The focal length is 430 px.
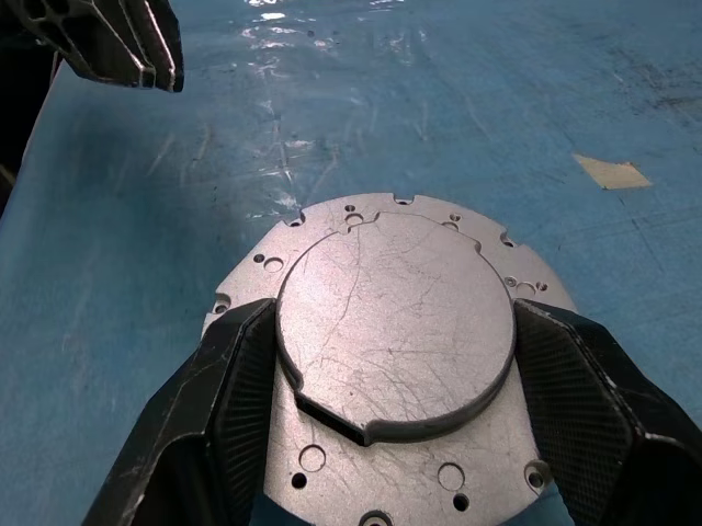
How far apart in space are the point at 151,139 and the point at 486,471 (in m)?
0.218

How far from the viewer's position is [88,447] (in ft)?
0.426

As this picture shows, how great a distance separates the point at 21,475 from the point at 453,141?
0.214 meters

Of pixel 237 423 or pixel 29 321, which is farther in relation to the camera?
pixel 29 321

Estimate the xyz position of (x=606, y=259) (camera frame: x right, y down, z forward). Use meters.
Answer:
(0.101, -0.002, 0.167)

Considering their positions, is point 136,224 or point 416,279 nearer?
point 416,279

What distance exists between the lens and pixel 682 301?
0.508 feet

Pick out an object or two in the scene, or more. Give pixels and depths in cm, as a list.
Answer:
- lid (383, 273): 10.4 cm

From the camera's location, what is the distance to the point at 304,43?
0.941 feet

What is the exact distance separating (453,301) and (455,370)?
0.057 feet

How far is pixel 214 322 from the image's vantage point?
85mm

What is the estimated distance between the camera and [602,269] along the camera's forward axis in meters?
0.164

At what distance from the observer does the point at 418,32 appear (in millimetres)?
295

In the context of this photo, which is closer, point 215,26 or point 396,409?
point 396,409

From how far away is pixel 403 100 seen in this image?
0.793 ft

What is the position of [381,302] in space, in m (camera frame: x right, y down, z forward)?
(0.008, 0.009, 0.099)

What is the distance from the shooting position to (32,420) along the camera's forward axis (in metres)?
0.135

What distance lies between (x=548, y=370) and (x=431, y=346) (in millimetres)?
23
